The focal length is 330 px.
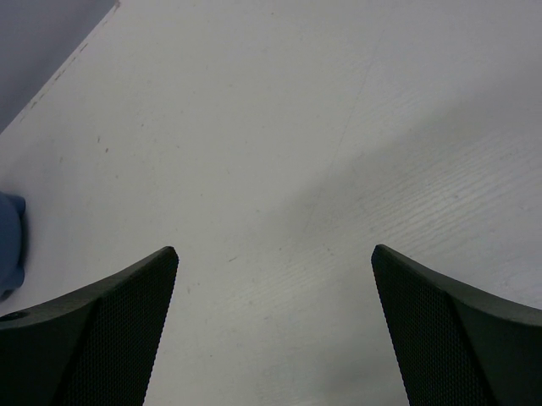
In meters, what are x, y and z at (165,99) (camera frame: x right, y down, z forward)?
(-0.133, -0.129, 0.391)

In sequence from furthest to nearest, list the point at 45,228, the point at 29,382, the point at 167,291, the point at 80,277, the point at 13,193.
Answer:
the point at 13,193 > the point at 45,228 > the point at 80,277 > the point at 167,291 > the point at 29,382

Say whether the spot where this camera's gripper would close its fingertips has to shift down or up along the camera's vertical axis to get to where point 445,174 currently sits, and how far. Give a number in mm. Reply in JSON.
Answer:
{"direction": "up", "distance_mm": 42}

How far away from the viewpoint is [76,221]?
17.62 inches

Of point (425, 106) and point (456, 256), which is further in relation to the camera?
point (425, 106)

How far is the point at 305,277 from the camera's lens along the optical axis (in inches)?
10.85

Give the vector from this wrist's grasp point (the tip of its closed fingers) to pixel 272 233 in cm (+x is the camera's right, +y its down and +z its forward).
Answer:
(-0.4, 0.5, 14.7)

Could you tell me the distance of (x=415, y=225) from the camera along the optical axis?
0.787ft

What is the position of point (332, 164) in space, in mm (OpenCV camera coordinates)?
(45, -36, 277)

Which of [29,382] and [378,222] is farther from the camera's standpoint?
[378,222]

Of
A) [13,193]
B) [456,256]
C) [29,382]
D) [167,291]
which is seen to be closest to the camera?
[29,382]

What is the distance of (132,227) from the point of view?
0.390 metres

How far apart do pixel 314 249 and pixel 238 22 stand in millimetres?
255

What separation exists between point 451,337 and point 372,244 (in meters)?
0.172

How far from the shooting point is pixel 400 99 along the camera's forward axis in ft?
0.844

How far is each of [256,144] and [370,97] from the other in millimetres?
111

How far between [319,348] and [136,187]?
277 millimetres

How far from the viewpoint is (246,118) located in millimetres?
328

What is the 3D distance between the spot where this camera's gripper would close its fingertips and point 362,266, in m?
0.127

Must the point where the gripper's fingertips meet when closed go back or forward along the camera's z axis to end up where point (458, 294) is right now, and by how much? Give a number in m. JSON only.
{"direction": "back", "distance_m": 0.061}

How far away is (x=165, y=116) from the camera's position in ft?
1.270

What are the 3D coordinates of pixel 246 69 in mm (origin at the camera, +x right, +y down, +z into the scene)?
(-32, -141, 337)

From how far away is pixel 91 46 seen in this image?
0.490 m

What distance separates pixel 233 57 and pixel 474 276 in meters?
0.298

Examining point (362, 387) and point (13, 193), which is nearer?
point (362, 387)

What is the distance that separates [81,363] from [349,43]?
29.4 centimetres

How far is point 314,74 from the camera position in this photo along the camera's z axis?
0.975 feet
